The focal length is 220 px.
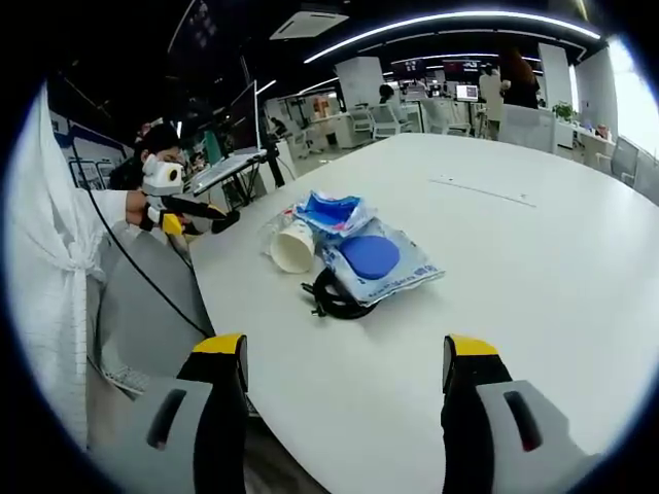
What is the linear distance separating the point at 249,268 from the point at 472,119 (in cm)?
307.6

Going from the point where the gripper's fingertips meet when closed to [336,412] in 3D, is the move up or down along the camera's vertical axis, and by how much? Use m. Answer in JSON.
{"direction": "down", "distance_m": 0.109}

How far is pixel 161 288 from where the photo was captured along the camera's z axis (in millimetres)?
255

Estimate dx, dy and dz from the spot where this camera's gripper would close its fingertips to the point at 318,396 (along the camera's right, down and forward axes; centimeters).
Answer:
(-3.3, 10.2, 4.9)

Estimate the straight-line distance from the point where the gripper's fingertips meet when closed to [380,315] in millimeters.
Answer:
127

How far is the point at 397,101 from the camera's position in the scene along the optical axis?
249.9 cm

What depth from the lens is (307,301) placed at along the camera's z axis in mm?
290

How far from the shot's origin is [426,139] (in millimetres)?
887

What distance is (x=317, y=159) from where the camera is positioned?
4.06 meters

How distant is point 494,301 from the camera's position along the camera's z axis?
0.686 feet

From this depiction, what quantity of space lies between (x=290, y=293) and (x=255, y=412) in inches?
7.04

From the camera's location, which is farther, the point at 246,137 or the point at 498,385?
the point at 246,137

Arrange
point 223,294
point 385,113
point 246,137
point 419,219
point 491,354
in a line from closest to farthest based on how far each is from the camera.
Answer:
point 491,354 → point 223,294 → point 419,219 → point 246,137 → point 385,113

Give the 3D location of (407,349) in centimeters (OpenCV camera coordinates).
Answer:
(7.1, 11.4, 20.1)

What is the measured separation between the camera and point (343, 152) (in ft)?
13.06

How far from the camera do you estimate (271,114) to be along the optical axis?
467.9cm

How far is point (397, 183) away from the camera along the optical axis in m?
0.53

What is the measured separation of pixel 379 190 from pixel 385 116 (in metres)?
2.67

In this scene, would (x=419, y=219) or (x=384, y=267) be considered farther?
(x=419, y=219)

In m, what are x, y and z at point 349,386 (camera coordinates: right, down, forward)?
(0.009, 0.145, 0.181)

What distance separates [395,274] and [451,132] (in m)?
2.99

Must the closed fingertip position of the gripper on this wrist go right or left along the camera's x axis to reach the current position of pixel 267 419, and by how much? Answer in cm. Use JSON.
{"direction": "left", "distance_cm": 8.7}

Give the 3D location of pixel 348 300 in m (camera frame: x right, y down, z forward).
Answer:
(0.010, 0.072, 0.259)

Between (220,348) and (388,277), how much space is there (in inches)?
8.16

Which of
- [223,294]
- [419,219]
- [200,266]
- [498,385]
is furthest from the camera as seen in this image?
[200,266]

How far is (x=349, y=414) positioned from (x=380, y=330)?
10.1cm
